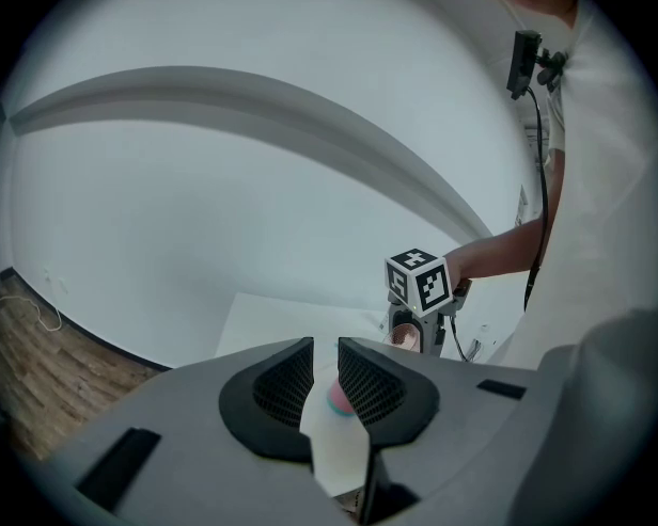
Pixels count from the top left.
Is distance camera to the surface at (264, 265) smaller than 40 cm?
no
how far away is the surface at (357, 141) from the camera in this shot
55.8 cm or so.
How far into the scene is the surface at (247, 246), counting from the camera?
Roughly 58.5 cm from the viewpoint.
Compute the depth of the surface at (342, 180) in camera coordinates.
61.3 cm from the camera.
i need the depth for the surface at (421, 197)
Around 75.2 cm.
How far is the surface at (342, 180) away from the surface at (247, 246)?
The distance is about 46.2 cm.
